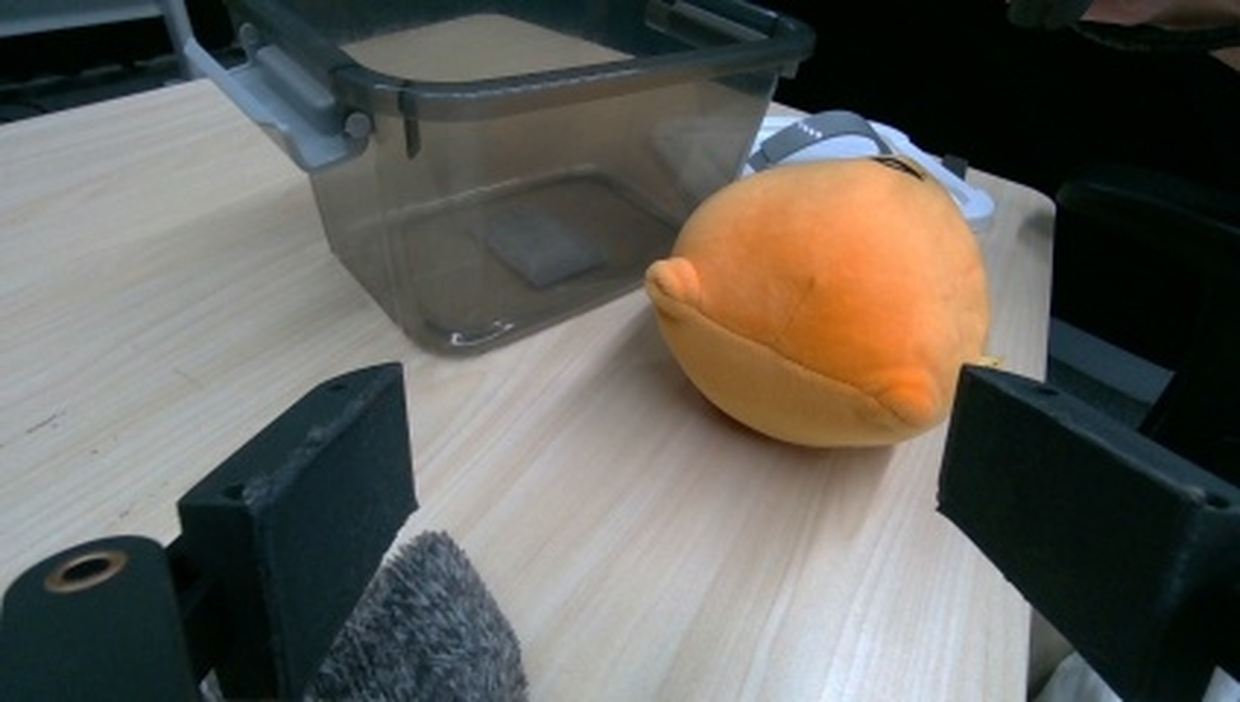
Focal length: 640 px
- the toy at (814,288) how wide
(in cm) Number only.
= 12.9
